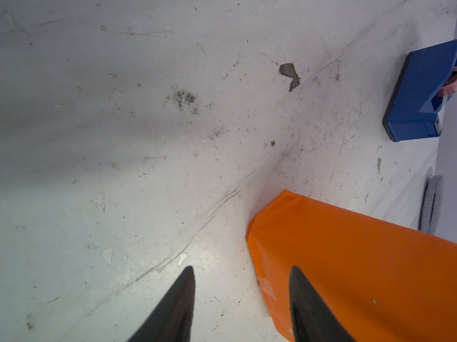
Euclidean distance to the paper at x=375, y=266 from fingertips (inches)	3.8
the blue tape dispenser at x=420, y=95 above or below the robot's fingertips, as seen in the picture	above
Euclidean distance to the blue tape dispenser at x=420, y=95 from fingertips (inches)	15.6
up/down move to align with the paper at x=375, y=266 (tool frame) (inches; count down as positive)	1.0
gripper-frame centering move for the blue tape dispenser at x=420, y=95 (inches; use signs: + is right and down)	11.5, -1.9
